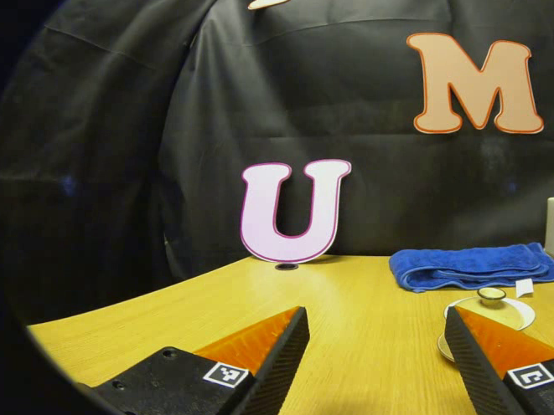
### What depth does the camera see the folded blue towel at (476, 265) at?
Roughly 363 mm

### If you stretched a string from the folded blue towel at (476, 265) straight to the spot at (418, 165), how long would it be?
Roughly 300 mm

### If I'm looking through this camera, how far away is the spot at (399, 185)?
Roughly 576 mm

